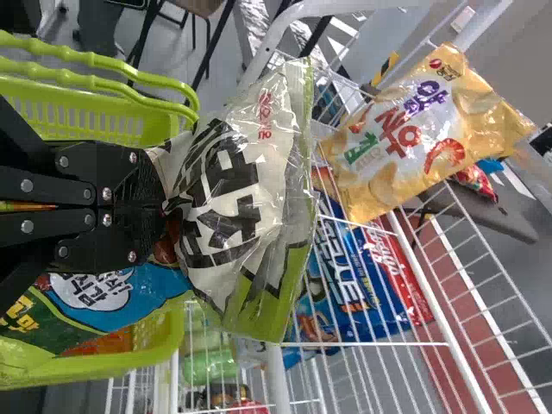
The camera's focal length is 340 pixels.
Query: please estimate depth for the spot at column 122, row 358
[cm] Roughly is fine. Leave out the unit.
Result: 28
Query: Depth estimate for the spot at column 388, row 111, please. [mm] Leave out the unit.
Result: 465
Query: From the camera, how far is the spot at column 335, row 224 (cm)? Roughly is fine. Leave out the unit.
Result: 48
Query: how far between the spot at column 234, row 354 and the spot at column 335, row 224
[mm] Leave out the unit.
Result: 269
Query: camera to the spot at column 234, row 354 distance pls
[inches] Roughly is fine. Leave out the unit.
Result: 21
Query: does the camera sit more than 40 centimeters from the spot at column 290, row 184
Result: no
